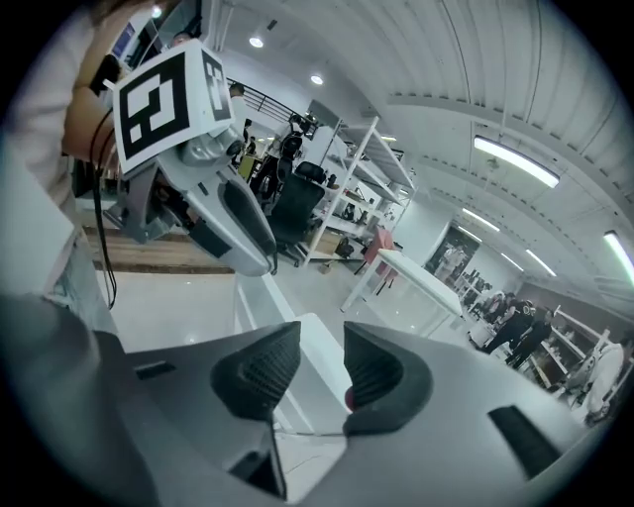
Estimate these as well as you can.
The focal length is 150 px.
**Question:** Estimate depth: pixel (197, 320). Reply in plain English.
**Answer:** The depth at pixel (197, 320) is 2.6 feet.

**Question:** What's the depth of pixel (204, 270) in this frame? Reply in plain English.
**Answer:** The distance between the lens and pixel (204, 270) is 3.6 feet.

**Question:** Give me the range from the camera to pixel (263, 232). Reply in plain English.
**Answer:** From the lens, pixel (263, 232) is about 0.6 feet away.

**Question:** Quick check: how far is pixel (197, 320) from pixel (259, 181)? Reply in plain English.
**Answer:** The estimated distance from pixel (259, 181) to pixel (197, 320) is 8.1 feet.

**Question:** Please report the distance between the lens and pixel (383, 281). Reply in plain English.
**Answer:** The camera is separated from pixel (383, 281) by 7.1 feet.

